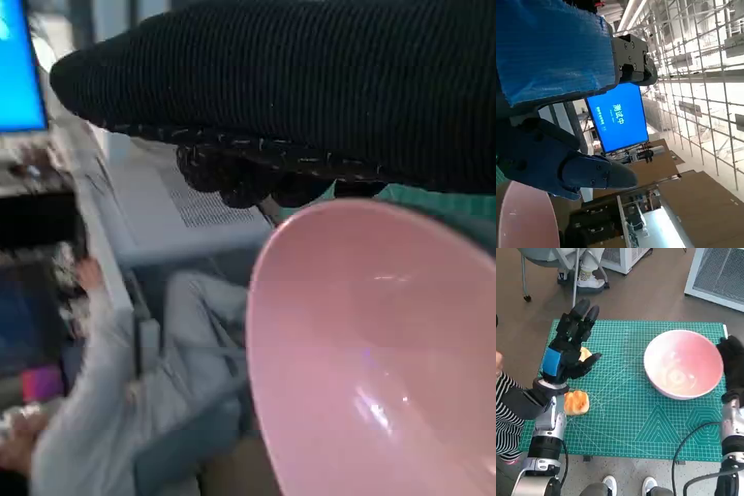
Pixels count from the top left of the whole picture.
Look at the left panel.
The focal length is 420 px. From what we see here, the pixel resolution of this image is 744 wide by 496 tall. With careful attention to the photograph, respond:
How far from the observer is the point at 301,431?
0.145 metres

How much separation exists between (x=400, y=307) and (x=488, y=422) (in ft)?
0.126

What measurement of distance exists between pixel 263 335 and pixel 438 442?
0.066m

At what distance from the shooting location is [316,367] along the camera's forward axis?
0.482 feet

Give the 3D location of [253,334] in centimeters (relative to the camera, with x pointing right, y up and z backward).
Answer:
(0.2, -2.9, -14.2)

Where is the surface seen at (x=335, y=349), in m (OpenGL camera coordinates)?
(0.031, -0.036, -0.146)

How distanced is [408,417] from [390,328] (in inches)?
1.32

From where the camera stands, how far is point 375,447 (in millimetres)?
143

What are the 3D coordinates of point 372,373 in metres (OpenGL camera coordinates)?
(0.044, -0.044, -0.147)

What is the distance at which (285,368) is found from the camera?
0.478ft

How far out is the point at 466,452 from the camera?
12.6 centimetres

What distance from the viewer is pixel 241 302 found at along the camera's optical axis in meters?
1.113

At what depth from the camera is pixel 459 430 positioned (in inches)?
5.02

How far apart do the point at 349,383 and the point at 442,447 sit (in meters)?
0.034

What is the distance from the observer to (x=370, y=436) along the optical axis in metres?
0.145

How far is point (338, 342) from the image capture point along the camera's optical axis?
14.5 centimetres
